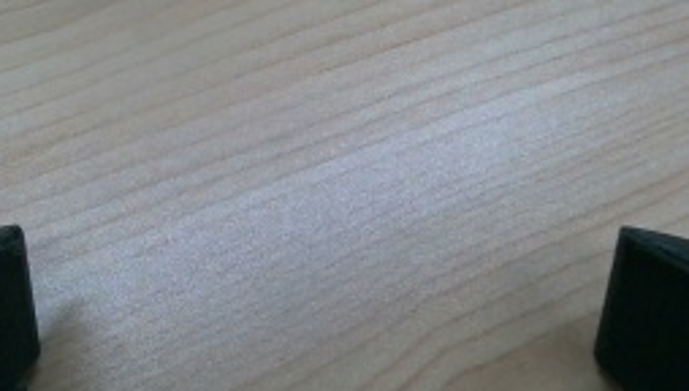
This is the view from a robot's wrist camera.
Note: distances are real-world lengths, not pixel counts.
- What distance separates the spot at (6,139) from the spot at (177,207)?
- Roughly 4 cm.
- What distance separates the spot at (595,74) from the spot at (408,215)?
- Roughly 6 cm.
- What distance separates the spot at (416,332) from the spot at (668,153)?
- Roughly 7 cm.
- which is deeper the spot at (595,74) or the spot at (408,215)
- The spot at (595,74).
